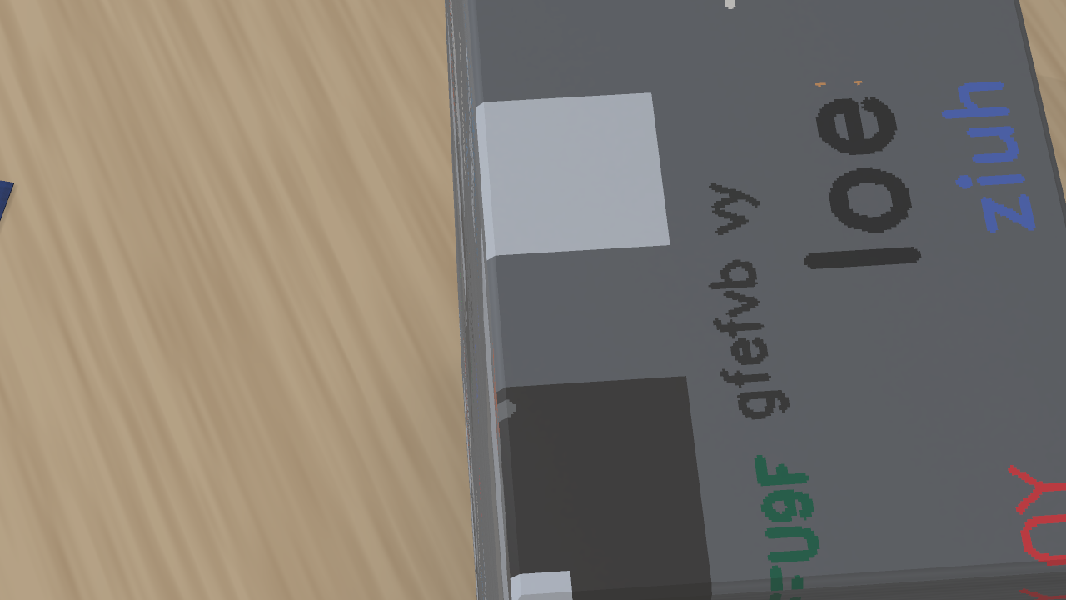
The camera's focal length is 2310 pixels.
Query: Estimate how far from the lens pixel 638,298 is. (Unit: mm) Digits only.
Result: 209
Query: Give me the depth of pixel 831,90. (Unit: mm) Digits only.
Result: 221
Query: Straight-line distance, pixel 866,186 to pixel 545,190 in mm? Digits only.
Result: 30
